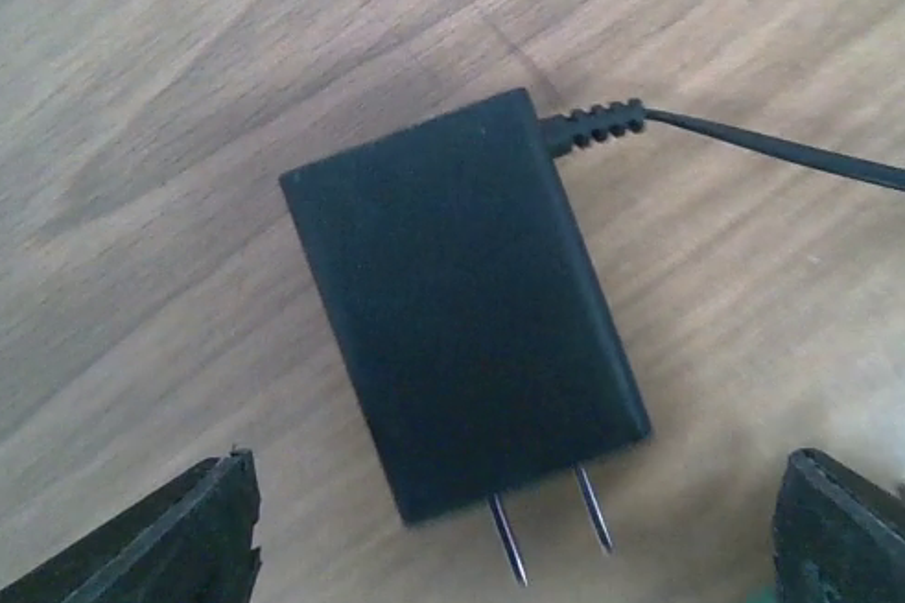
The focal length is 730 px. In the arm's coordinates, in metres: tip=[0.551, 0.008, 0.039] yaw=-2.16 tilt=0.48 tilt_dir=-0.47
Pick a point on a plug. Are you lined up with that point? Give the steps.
Plug: pixel (493, 378)
Spot straight below the gripper: (513, 499)
Error right in the picture ≈ -0.003 m
Error up in the picture ≈ 0.016 m
Picture right, in the arm's axes = (cos(yaw), sin(yaw)) = (cos(-2.16), sin(-2.16)) = (-0.556, -0.831)
Picture up, in the arm's axes = (-sin(yaw), cos(yaw)) = (0.831, -0.556)
Move = error right × picture right + error up × picture up = -0.003 × (-0.556, -0.831) + 0.016 × (0.831, -0.556) = (0.015, -0.006) m
Goal = tip + move = (0.551, 0.008) + (0.015, -0.006) = (0.566, 0.002) m
Distance to move = √(0.015² + (-0.006)²) = 0.016 m
Lined up (within 0.02 m)? 0.016 < 0.02, so yes
